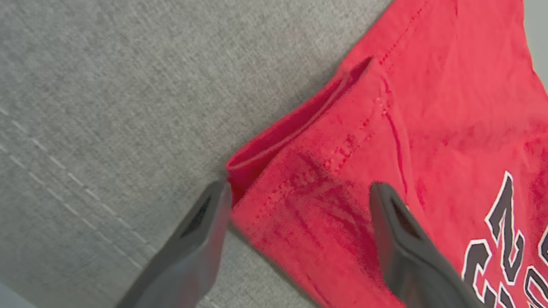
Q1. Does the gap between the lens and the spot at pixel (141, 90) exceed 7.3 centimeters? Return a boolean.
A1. true

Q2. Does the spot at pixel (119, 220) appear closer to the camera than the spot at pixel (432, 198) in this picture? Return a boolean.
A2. true

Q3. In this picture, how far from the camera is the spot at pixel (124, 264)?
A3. 11 centimeters

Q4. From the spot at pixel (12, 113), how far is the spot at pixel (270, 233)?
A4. 9 centimeters

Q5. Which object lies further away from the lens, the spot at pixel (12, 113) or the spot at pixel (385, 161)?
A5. the spot at pixel (385, 161)

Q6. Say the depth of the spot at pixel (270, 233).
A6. 13 centimeters

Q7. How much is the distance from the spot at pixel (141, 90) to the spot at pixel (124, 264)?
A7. 6 centimeters

